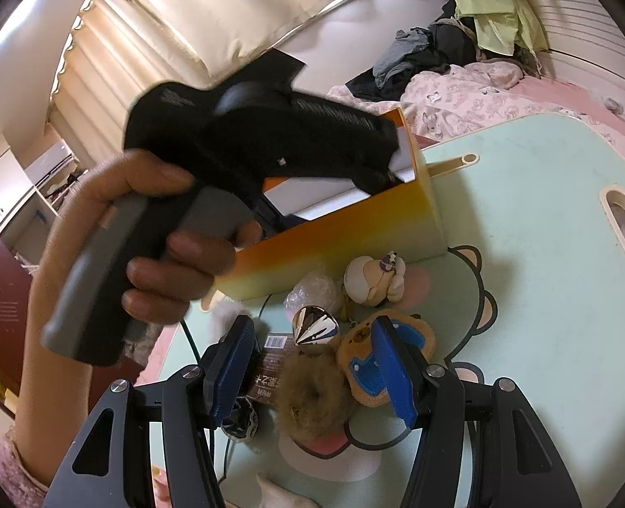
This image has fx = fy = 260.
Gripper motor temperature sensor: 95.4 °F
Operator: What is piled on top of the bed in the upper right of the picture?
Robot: Clothes.
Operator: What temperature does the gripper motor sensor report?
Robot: The gripper motor sensor reports a temperature of 95.4 °F.
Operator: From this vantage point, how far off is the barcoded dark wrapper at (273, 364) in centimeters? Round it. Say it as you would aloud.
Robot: fifteen centimetres
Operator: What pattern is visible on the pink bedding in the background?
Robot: The pink bedding has a floral-looking print.
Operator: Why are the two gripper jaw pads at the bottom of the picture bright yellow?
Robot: The gripper jaw pads are not yellow; they are dark blue.
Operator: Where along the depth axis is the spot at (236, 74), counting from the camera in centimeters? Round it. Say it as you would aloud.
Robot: nine centimetres
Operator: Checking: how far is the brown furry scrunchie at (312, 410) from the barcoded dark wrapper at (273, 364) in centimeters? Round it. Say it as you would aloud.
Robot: five centimetres
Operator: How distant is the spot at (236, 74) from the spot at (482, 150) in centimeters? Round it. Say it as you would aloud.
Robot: twenty-two centimetres
